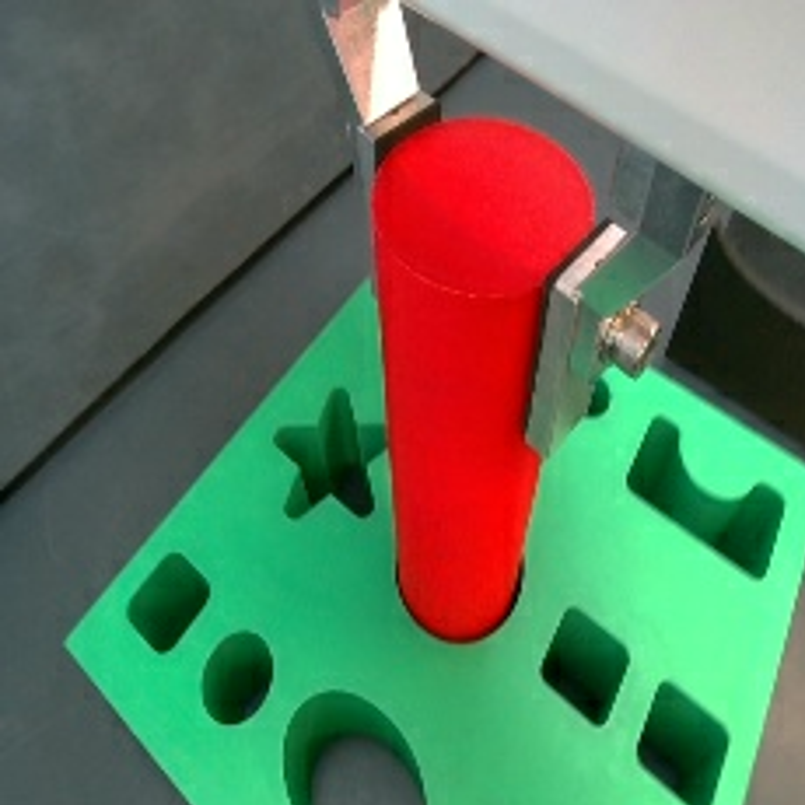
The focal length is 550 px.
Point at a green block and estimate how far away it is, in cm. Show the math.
Location: (603, 740)
Endpoints: (146, 543), (762, 719)
Apparent size = √((762 - 146)² + (719 - 543)²) = 641 px
Real size ≈ 24.5 cm
Distance = focal length · real size / apparent size = 550 · 24.5 / 641 = 21.0 cm
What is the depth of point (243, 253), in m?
0.371
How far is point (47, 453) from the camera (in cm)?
30.9
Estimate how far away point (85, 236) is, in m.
0.313
